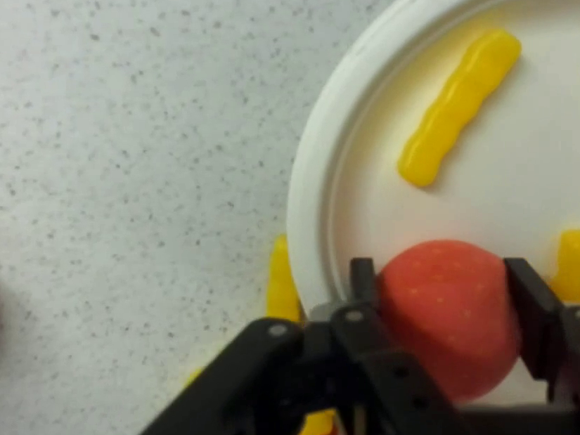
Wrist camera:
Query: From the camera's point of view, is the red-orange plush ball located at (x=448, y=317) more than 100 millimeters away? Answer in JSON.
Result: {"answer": true}
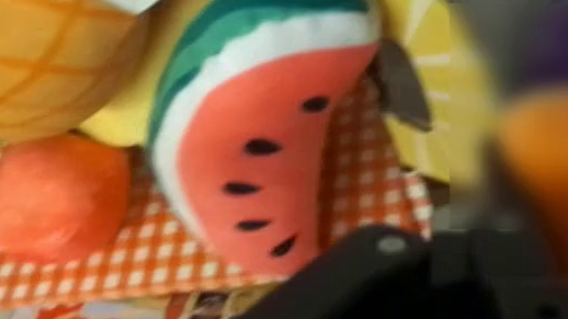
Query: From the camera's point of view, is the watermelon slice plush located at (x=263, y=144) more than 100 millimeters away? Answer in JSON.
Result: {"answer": true}
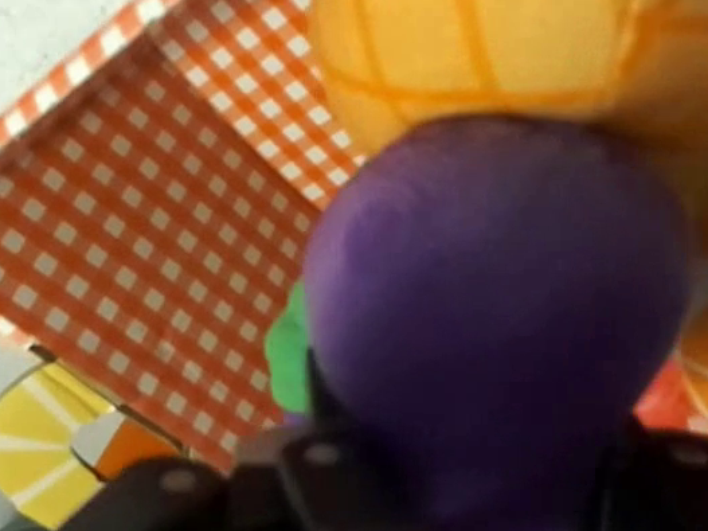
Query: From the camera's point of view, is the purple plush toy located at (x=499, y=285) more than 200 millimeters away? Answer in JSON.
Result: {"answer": false}
